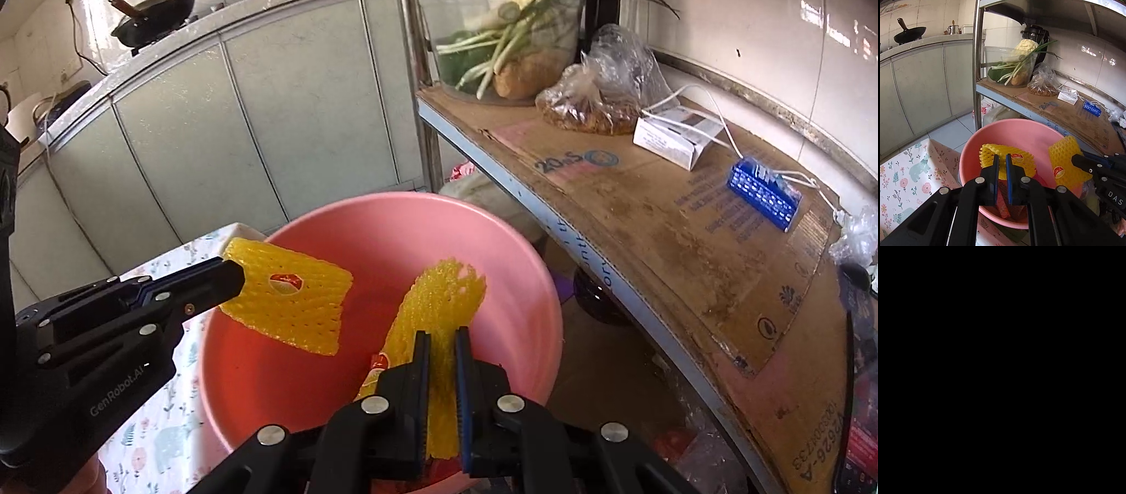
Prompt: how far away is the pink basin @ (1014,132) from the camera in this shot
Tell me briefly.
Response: It's about 0.279 meters away.

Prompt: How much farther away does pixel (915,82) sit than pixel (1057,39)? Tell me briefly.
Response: 0.130 meters behind.

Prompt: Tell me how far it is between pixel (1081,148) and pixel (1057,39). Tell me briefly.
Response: roughly 0.586 meters

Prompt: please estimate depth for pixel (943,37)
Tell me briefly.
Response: Looks like 0.572 meters.

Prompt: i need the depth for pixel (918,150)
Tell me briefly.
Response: About 0.201 meters.

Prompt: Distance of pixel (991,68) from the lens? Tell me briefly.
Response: Approximately 0.404 meters.

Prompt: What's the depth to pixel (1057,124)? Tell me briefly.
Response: Its depth is about 0.286 meters.

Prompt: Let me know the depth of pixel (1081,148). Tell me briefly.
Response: 0.261 meters, roughly.

